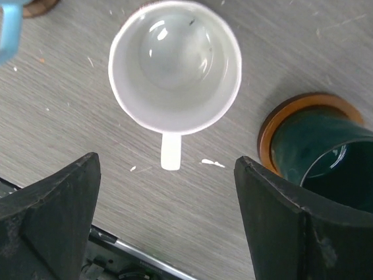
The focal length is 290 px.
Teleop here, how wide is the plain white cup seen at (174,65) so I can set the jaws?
~0.088 meters
